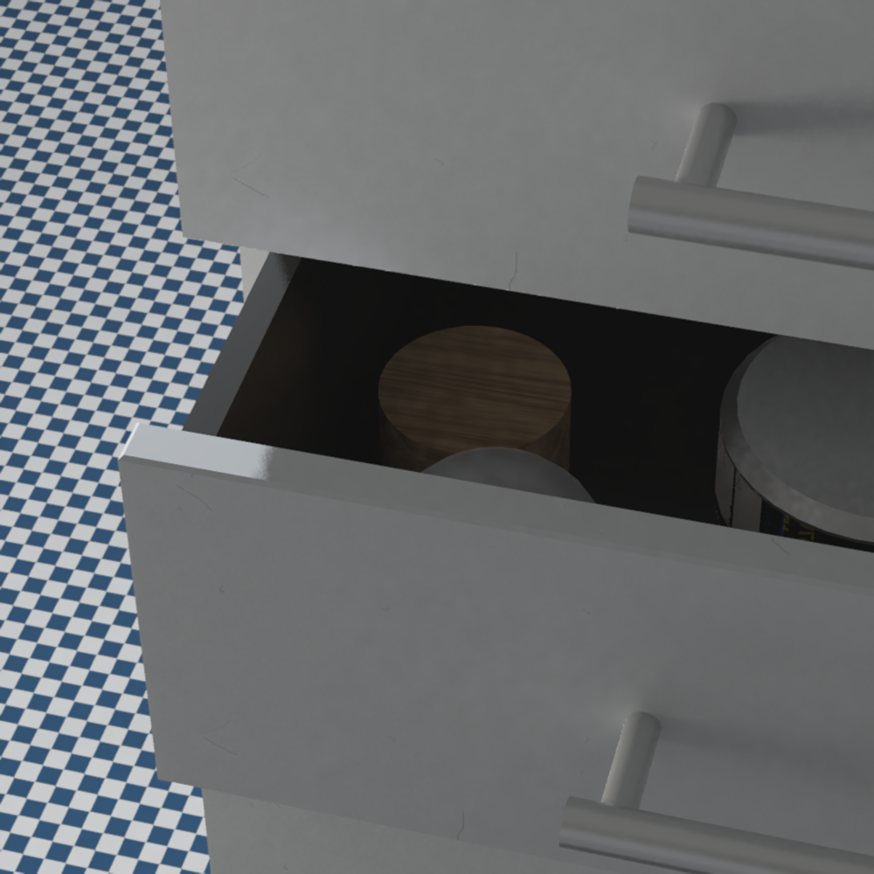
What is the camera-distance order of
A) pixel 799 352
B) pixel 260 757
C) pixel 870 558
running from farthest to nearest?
pixel 799 352 > pixel 260 757 > pixel 870 558

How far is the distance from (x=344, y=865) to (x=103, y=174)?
2303 millimetres

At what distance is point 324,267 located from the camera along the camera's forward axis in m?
0.69

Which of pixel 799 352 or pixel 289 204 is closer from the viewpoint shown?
pixel 289 204

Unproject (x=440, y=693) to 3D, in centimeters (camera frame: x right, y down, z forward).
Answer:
(0.1, 5.6, 61.3)

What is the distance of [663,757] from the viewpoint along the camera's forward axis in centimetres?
60.7

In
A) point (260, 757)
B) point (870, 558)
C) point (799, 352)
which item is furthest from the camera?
point (799, 352)

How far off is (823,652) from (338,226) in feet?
0.44

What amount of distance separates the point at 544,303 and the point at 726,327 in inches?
2.00

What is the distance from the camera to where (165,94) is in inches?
120.24

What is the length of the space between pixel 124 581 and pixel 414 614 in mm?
1940

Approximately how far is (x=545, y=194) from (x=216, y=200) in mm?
73

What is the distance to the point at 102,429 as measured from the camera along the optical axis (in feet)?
8.74

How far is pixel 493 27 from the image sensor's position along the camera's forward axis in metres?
0.55

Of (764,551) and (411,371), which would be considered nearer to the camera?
(764,551)

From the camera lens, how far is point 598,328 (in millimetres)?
775

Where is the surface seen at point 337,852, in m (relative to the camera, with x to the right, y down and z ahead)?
(-0.025, 0.103, 0.702)

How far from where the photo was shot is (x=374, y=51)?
0.56 meters

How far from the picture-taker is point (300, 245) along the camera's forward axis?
1.971 feet

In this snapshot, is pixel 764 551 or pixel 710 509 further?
pixel 710 509

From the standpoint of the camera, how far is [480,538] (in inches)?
22.73

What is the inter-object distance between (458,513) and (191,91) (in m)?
0.10

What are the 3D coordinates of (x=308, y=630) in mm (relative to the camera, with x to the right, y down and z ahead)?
(-28, 42, 611)
